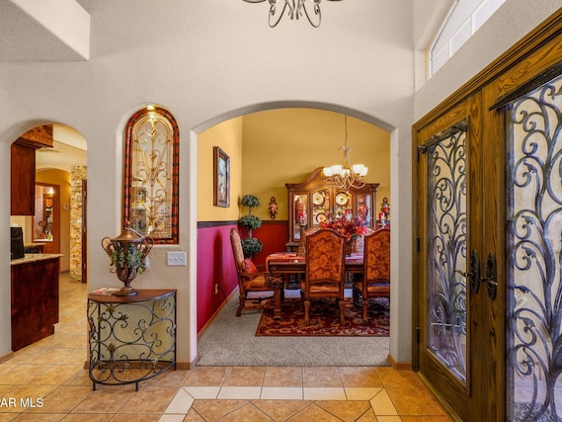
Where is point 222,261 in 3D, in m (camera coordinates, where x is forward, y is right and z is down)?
(5.04, -0.91, 0.79)

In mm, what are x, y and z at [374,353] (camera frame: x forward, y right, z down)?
(3174, 938, 1420)

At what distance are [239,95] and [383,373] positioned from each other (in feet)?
9.15

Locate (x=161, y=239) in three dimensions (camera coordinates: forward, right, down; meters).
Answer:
(2.98, -1.10, 0.26)

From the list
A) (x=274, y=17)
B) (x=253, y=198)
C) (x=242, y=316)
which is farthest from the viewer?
(x=253, y=198)

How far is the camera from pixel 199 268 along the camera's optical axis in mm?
3796

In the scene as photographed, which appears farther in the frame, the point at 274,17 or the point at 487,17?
the point at 274,17

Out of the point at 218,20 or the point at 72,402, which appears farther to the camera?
the point at 218,20

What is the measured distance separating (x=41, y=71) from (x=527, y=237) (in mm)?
3911

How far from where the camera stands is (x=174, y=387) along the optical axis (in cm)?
260

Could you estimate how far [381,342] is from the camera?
11.3 feet

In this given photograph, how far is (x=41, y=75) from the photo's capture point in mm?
2958

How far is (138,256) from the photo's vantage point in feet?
8.96

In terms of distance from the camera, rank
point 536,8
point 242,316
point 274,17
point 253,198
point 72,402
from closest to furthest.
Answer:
point 536,8
point 72,402
point 274,17
point 242,316
point 253,198

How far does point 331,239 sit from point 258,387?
1.81m

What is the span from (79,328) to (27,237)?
5034 mm

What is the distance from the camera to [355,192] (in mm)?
6373

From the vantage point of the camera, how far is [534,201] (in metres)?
1.50

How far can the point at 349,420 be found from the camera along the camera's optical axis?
216 cm

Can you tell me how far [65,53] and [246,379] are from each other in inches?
126

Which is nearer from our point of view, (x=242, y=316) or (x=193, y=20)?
(x=193, y=20)

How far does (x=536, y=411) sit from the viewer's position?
1492 millimetres

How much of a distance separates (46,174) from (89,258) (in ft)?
22.3
